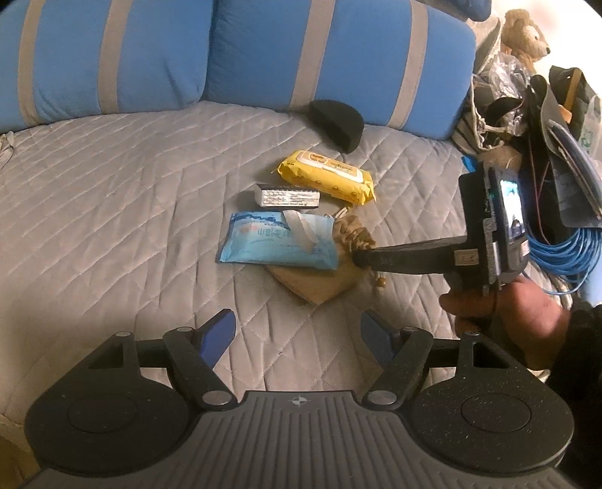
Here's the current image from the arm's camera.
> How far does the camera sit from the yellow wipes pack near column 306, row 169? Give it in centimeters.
About 35.8 cm.
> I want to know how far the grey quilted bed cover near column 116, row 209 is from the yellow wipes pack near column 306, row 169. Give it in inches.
Straight line: 10.1 in.
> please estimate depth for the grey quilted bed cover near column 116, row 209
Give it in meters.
Looks like 0.301 m.
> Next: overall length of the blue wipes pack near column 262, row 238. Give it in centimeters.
Roughly 12.4 cm.
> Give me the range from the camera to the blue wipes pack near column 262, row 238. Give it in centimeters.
Its depth is about 30.5 cm.
